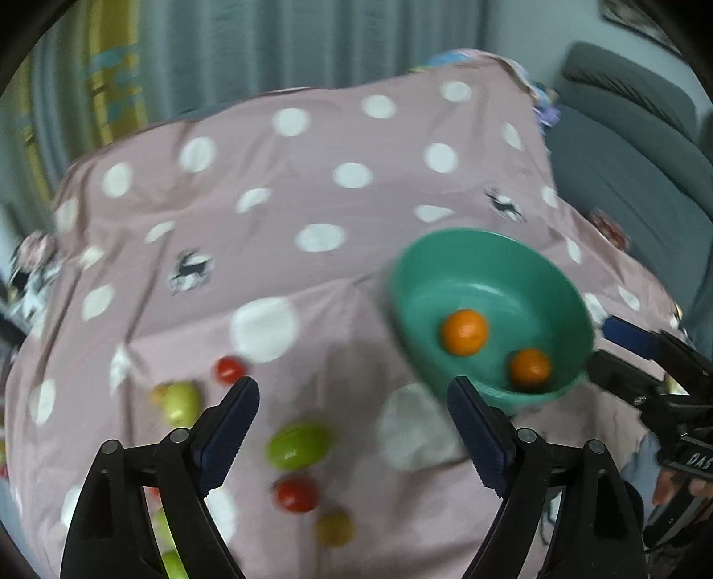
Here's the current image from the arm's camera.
The point at <436, 466> lies at roughly 0.168 m from the camera.
The depth of the point at <413, 73> is 0.485 m.
Taking depth into account, the point at <142, 421> and the point at <437, 357> are 0.275 m apart.
Depth-wise, of the point at <388, 166> and the point at <142, 421>, the nearer is the point at <142, 421>.
The real-world distance between the point at <286, 429> and the point at <413, 73> is approximately 0.750 m.
From the viewpoint of this photo, the point at <448, 332> is 0.249 m away.
